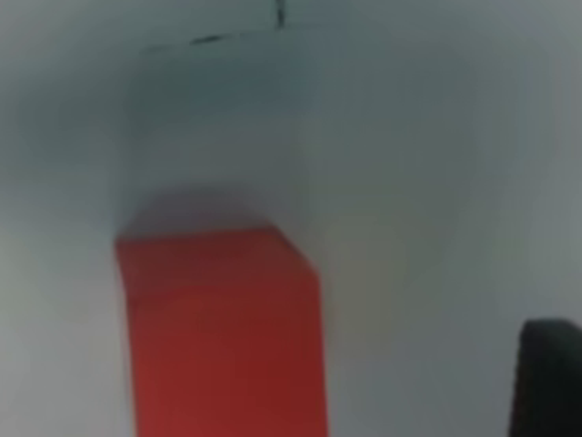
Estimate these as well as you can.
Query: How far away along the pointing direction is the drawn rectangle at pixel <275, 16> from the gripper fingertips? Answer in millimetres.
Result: 121 mm or so.
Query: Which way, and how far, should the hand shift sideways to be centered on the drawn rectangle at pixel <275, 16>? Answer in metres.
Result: Best guess: 0.017 m right.
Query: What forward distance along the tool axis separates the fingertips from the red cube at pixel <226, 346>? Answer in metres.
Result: 0.065 m forward.
